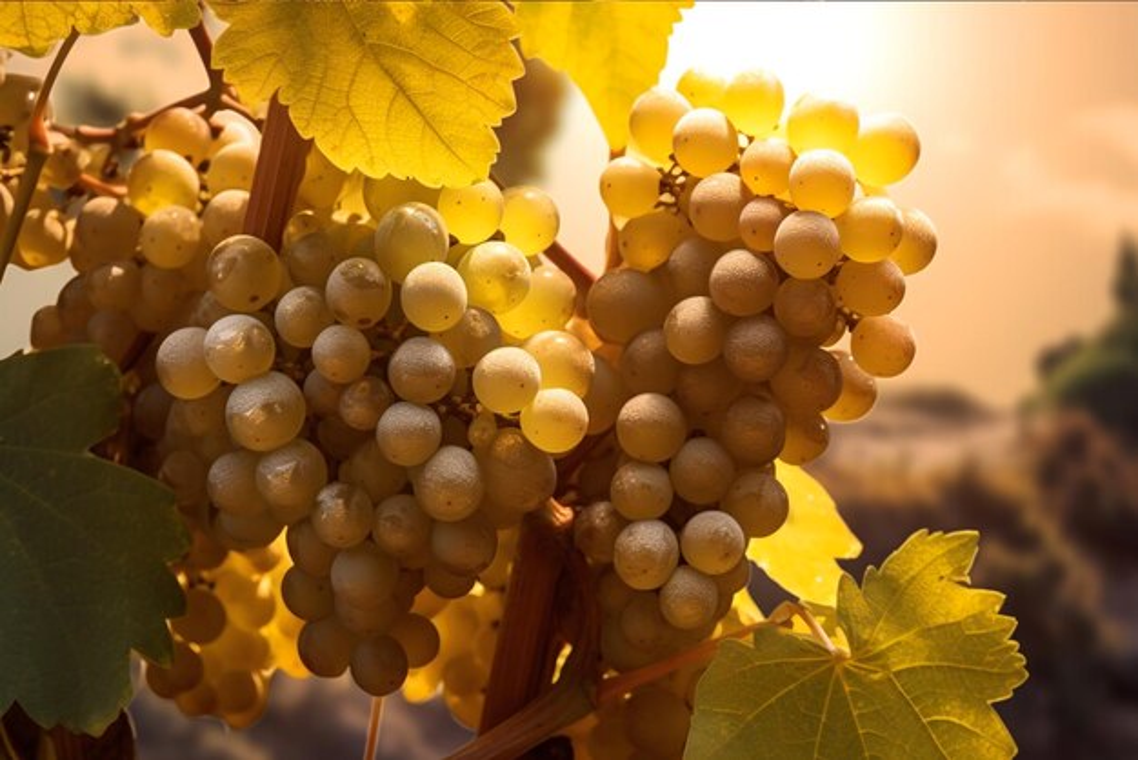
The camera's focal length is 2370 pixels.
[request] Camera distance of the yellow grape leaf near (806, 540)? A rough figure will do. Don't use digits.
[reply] sixty-three centimetres
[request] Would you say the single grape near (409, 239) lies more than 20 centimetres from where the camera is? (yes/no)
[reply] yes
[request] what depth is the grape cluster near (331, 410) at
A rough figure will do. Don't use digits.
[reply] fifty-five centimetres
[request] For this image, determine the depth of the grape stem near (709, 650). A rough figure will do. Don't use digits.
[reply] fifty-seven centimetres
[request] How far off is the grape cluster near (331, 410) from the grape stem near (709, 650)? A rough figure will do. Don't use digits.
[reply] eleven centimetres
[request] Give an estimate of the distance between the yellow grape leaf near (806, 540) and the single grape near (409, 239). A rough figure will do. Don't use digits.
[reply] sixteen centimetres
